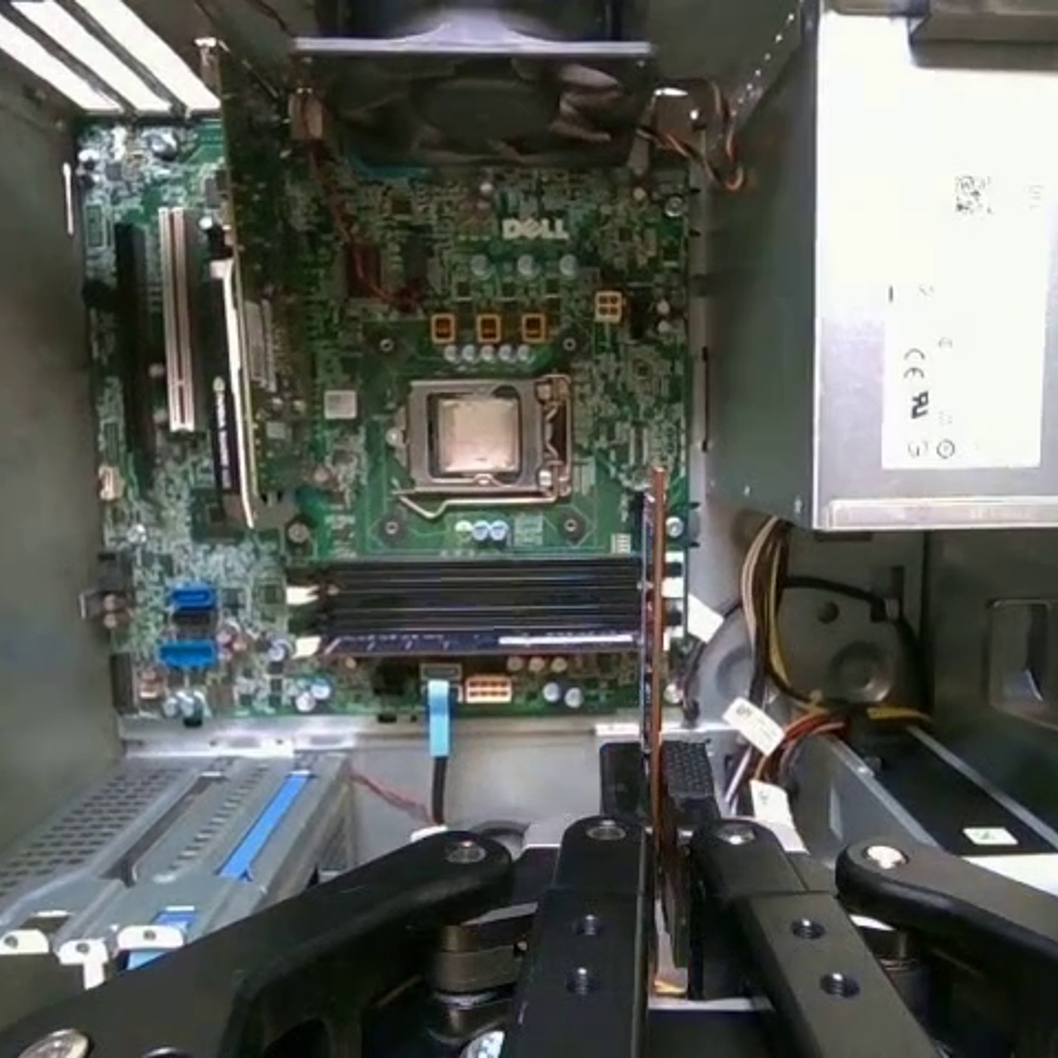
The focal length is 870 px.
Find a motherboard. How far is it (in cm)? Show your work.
Location: (393, 395)
Edges: (98, 404), (689, 397)
Apparent size = sqrt((689 - 98)^2 + (404 - 397)^2) = 591 px
True size: about 24.3 cm
Depth = focal length * true size / apparent size = 870 * 24.3 / 591 = 35.8 cm
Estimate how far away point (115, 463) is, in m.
0.357
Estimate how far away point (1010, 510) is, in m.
0.230
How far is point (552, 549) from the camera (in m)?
0.369
